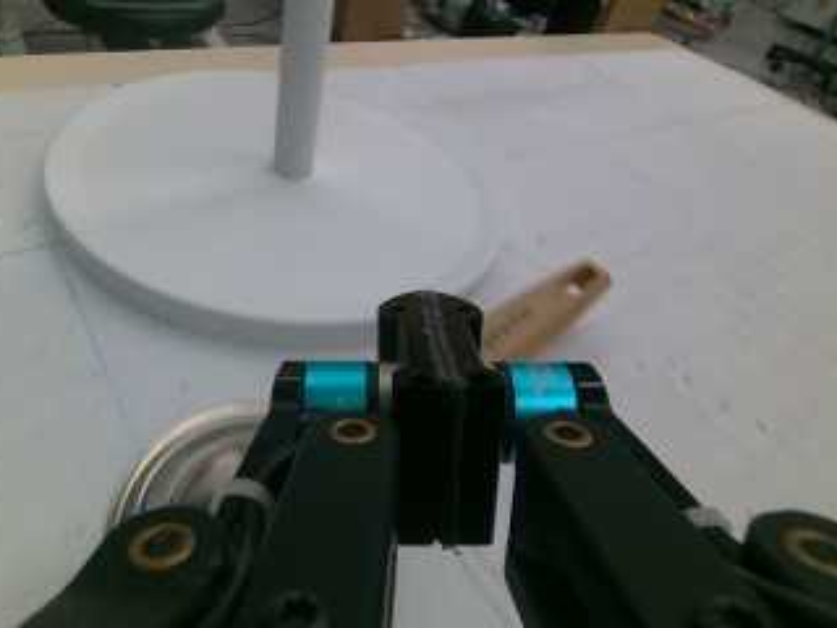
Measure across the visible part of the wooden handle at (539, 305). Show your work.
Real size ≈ 2.0 cm
Edge pixels: (529, 289), (558, 336)
Size in the image = √((558 − 529)² + (336 − 289)²) = 55 px
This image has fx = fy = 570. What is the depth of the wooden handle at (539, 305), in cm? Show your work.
Distance from the camera = focal length × real size ÷ size in the image = 570 × 2.0 ÷ 55 = 20.7 cm
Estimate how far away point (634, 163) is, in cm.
37.6
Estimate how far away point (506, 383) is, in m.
0.079
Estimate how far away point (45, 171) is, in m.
0.234
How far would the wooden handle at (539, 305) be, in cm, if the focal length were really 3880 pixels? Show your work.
Distance from the camera = focal length × real size ÷ size in the image = 3880 × 2.0 ÷ 55 = 141.1 cm
